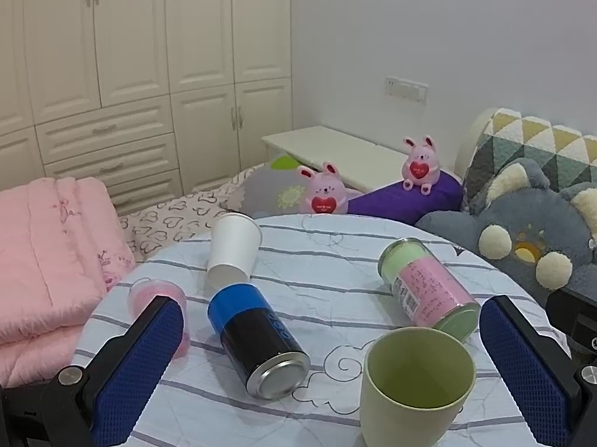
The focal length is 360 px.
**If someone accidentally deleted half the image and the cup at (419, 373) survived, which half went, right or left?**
left

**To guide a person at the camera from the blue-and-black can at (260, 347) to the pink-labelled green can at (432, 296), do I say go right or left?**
right

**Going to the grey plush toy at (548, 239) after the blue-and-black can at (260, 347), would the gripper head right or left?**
right

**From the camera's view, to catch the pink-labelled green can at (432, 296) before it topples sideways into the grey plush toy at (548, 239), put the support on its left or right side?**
right

